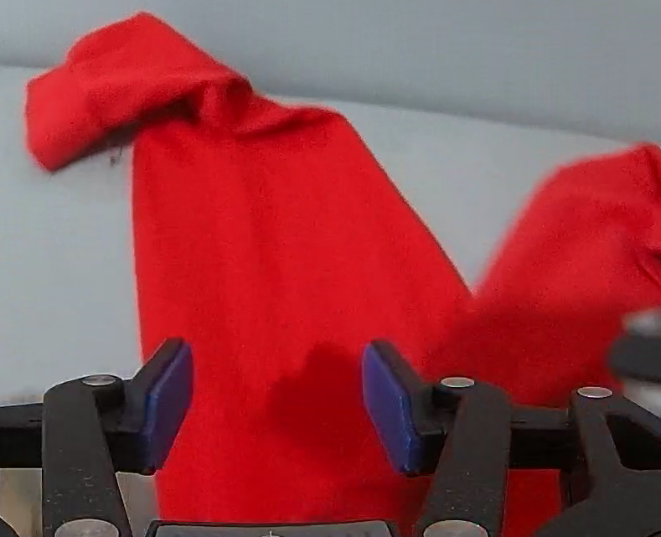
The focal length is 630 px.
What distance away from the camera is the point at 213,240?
0.30 meters

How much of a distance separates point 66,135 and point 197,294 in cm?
12.7

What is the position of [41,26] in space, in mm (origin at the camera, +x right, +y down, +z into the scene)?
(-209, -175, 403)

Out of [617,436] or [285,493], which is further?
[285,493]

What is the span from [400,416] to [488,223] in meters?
0.27

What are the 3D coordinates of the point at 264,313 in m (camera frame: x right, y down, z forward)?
(-0.029, 0.020, 0.282)

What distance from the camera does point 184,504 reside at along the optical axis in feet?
0.72

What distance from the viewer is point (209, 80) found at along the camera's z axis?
34.3 centimetres

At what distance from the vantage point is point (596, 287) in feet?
1.04

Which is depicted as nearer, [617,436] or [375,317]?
[617,436]

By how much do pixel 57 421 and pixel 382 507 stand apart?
17.1cm

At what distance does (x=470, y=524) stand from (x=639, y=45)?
1.458 feet

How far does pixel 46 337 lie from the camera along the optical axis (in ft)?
0.86

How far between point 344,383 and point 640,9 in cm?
34.8

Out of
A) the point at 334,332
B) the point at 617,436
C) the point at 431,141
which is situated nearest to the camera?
the point at 617,436

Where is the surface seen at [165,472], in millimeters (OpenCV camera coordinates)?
(-61, 79, 227)

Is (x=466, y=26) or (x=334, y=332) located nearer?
(x=334, y=332)

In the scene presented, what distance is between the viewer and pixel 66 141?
12.80 inches

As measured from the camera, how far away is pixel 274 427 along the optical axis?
24.7 centimetres

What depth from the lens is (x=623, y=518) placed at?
0.07 meters

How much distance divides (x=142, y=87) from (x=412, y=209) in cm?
16.6

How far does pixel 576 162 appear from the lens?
392 millimetres

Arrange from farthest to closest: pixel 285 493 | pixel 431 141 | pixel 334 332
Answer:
1. pixel 431 141
2. pixel 334 332
3. pixel 285 493
